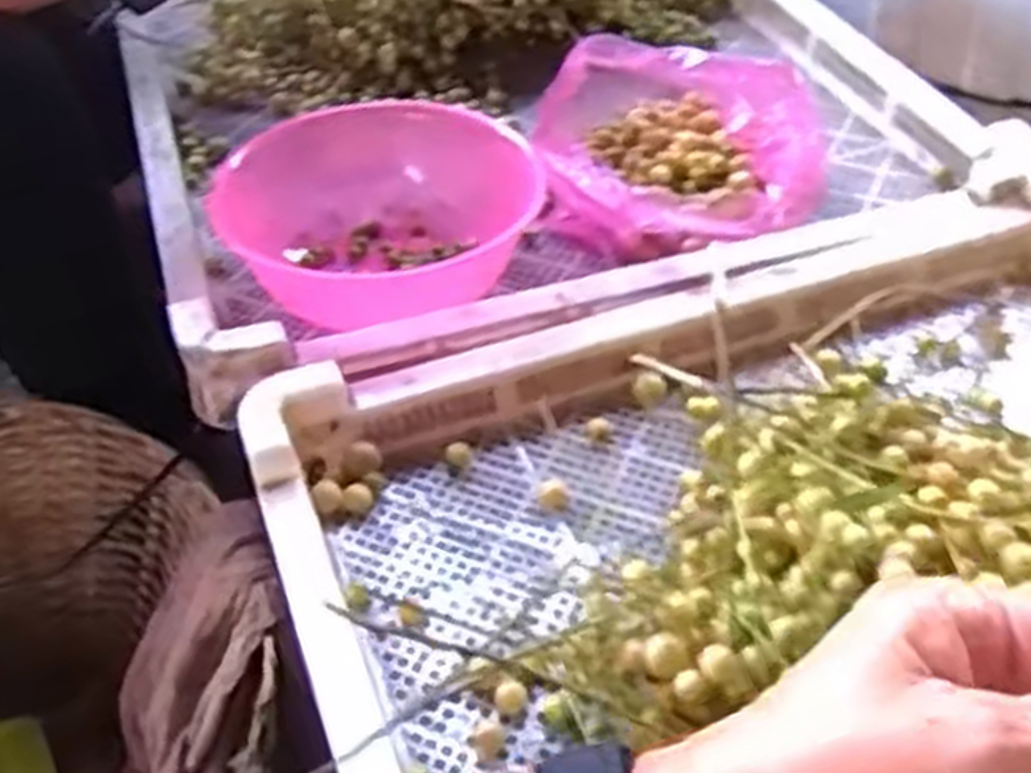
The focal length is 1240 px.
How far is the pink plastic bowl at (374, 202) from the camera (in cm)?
83.0
